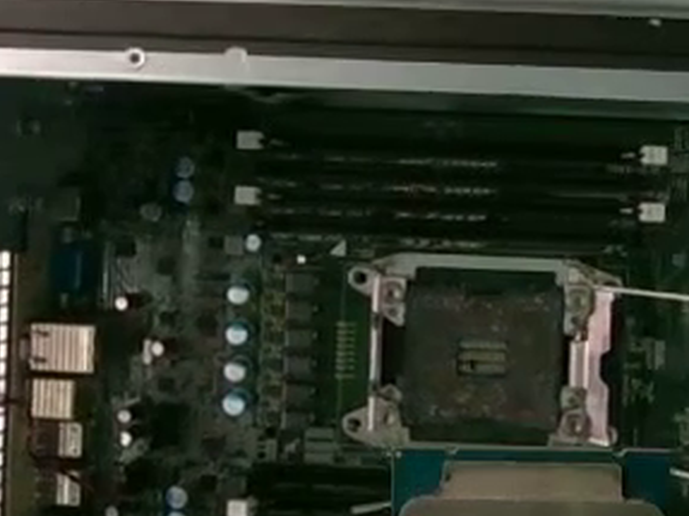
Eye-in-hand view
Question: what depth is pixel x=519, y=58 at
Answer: about 20.7 cm

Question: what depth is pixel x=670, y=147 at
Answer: about 33.9 cm

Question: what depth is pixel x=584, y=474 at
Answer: about 15.8 cm

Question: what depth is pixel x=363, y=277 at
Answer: about 36.5 cm

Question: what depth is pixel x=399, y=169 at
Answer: about 35.9 cm

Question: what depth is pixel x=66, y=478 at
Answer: about 37.1 cm

